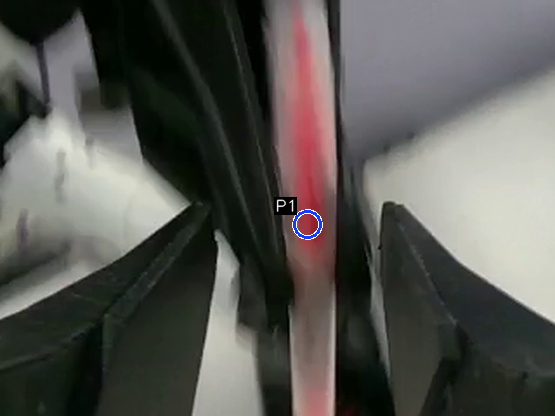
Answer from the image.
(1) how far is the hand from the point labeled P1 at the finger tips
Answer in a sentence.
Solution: It measures 23 mm.
